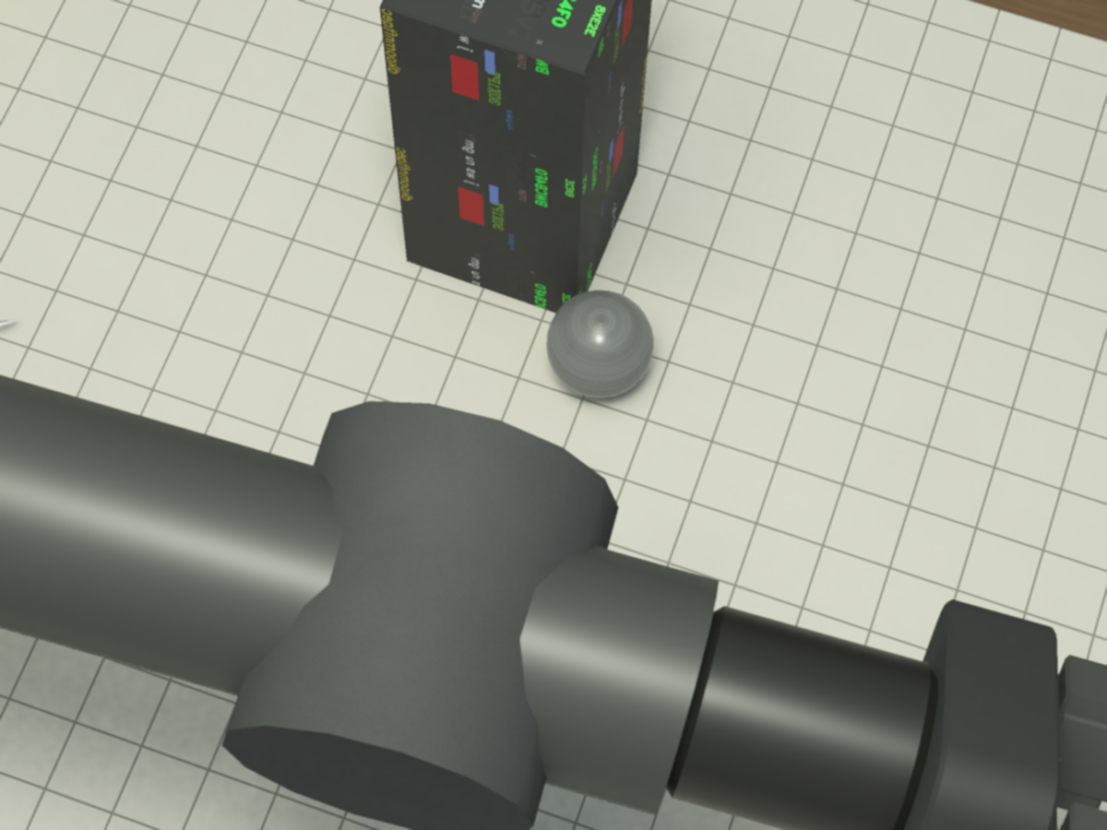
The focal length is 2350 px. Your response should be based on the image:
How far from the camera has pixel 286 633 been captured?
574mm

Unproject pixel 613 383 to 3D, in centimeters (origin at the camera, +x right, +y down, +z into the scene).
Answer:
(2.2, -1.2, 85.1)

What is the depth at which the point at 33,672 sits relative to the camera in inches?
32.78

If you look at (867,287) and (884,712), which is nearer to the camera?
(884,712)

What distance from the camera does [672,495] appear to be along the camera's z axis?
33.92 inches

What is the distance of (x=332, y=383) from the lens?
0.878 meters

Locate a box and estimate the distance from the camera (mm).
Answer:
[515, 136], 778 mm

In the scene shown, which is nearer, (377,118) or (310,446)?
(310,446)

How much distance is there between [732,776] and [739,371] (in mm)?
321

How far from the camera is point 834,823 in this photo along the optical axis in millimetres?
582

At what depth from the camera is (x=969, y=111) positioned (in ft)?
3.042

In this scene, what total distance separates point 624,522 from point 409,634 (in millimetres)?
301

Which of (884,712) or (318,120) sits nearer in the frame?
(884,712)

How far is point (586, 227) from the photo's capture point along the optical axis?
2.735 ft

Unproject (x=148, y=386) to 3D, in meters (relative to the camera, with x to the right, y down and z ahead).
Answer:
(-0.151, -0.011, 0.877)

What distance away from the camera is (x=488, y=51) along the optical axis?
2.414 feet

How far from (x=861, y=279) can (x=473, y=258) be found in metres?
0.149

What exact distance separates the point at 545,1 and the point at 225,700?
273 millimetres
